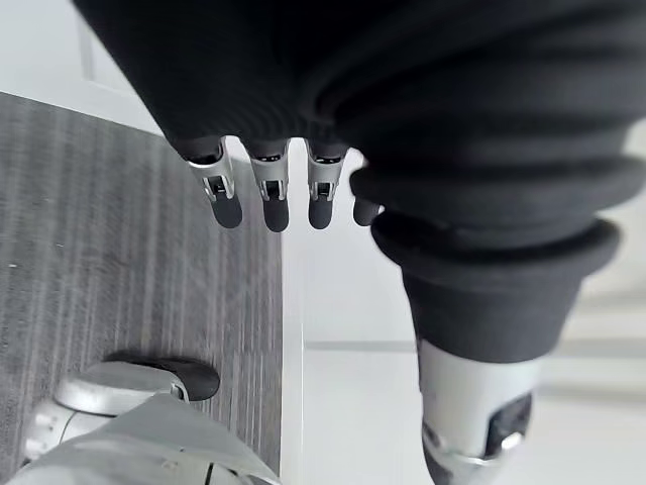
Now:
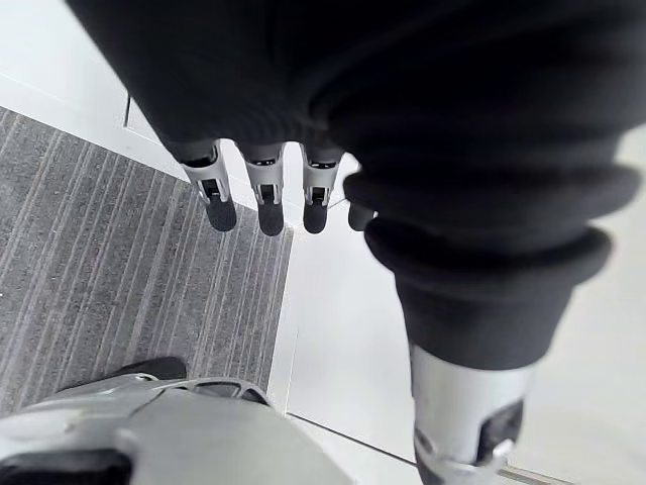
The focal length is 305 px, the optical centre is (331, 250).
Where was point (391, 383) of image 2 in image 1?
hidden
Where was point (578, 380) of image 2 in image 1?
hidden
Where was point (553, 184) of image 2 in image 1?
on the gripper
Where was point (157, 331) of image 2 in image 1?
[172, 283]
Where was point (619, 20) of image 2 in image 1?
on the gripper
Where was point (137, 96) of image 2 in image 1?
on the gripper
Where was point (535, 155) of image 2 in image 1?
on the gripper
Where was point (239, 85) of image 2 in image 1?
on the gripper
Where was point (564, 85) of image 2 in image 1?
on the gripper
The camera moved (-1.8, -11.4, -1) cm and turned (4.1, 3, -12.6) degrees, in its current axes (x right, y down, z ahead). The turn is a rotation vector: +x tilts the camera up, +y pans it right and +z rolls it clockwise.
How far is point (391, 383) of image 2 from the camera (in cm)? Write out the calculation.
Same point in image 1: hidden, so can't triangulate
Estimated depth ≈ 42.5 cm
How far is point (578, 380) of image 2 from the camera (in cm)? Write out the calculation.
Same point in image 1: hidden, so can't triangulate
Estimated depth ≈ 25.4 cm
